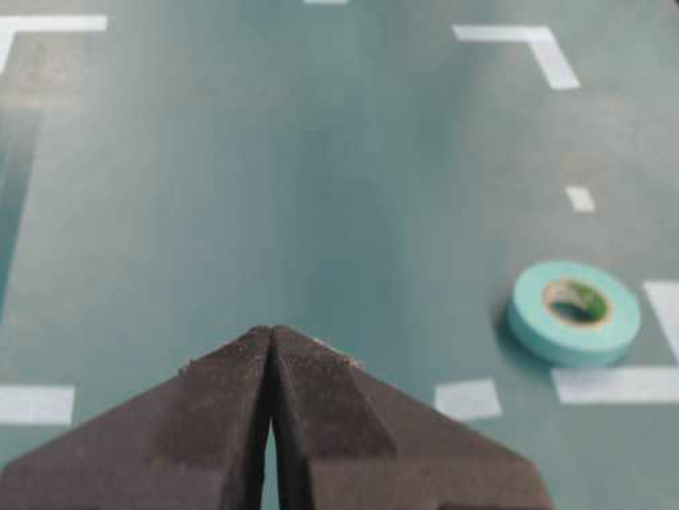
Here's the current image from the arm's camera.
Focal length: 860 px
range to the tape at pixel (571, 311) = 37 cm
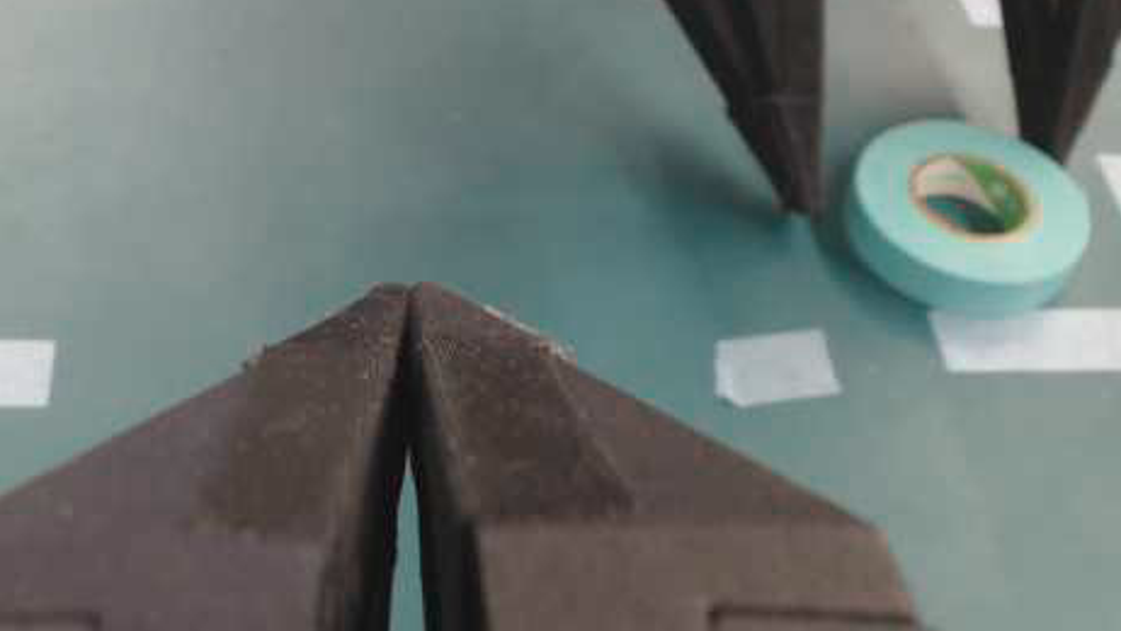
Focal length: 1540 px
range to the tape at pixel (969, 219) = 36 cm
